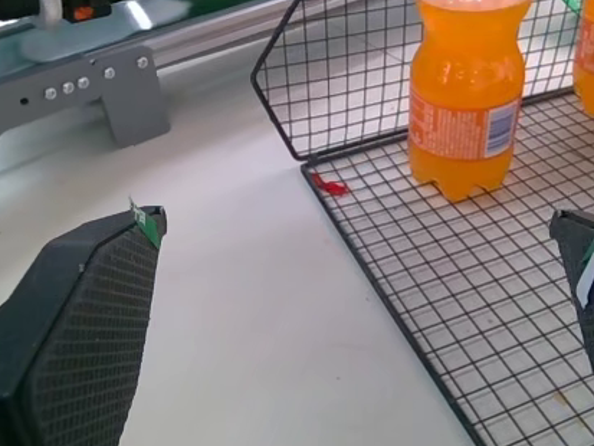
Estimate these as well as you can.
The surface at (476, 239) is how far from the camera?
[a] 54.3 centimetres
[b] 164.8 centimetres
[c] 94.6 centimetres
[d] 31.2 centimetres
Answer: d
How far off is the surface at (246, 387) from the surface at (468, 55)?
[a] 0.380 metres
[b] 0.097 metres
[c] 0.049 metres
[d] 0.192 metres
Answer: d
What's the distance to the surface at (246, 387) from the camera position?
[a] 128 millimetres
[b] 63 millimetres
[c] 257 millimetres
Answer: c
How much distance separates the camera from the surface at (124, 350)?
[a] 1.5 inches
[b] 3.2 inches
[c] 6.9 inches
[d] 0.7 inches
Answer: b
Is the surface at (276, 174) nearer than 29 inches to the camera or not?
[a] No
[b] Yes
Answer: b
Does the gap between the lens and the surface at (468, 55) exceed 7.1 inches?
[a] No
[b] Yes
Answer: b
